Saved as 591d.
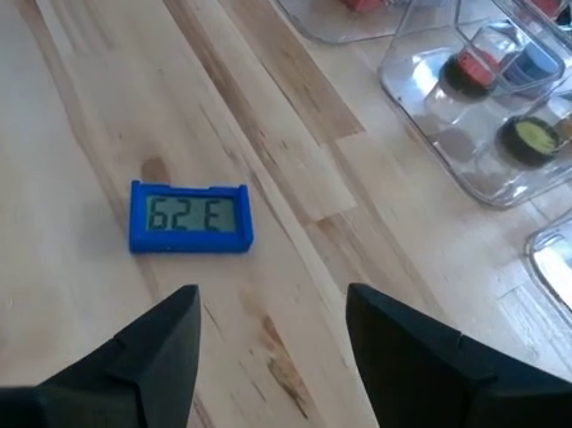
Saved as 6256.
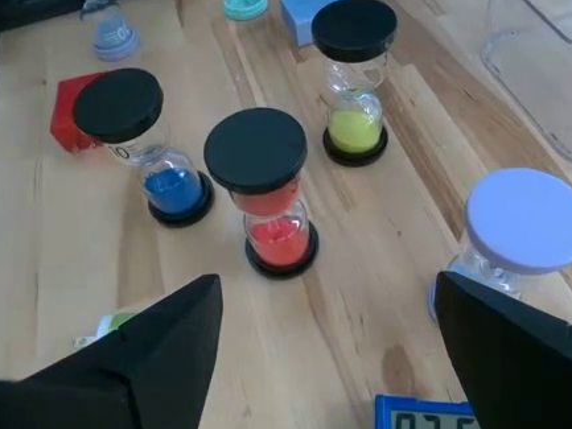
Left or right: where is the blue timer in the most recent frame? right
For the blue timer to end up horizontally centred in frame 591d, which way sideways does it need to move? right
